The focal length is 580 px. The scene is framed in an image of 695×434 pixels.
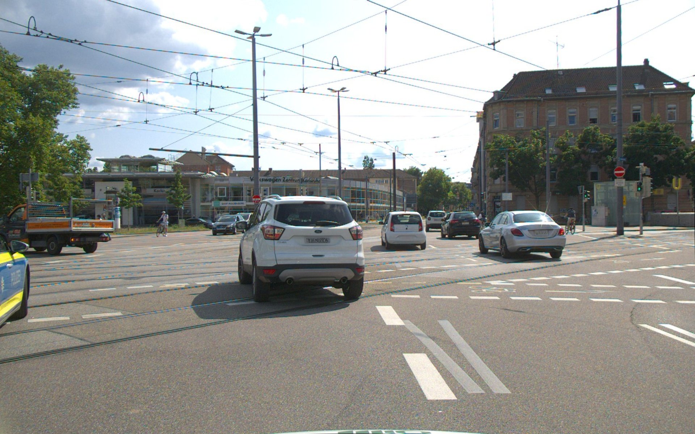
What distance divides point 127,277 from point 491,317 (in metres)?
9.08

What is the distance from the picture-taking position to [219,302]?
31.3 feet

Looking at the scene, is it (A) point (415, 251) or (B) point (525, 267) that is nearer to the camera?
(B) point (525, 267)

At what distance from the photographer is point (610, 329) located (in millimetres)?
7651

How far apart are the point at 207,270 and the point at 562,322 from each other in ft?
32.1

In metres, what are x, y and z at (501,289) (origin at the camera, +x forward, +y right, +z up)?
(10.96, 2.78, -1.36)

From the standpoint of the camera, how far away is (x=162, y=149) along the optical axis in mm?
42775

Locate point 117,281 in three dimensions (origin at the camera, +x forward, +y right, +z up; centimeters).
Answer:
(1293, -521, -143)

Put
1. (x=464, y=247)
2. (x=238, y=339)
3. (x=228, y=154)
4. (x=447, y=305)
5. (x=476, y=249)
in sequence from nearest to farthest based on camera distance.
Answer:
1. (x=238, y=339)
2. (x=447, y=305)
3. (x=476, y=249)
4. (x=464, y=247)
5. (x=228, y=154)

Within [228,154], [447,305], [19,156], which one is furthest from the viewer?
[19,156]

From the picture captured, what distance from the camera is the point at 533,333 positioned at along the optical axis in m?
7.31

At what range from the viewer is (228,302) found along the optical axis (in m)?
9.52

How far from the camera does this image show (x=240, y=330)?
7.28 meters

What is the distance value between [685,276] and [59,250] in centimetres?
2064

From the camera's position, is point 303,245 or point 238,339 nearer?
point 238,339

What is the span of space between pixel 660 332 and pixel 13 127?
56519 millimetres

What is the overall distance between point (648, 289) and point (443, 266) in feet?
17.8

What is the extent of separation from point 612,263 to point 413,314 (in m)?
9.74

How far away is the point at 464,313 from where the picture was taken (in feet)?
28.0

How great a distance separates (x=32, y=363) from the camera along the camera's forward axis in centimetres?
576

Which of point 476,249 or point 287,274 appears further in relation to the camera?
point 476,249

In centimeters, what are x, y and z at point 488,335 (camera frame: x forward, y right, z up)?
(723, 167, -144)

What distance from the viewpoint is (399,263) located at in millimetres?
16381
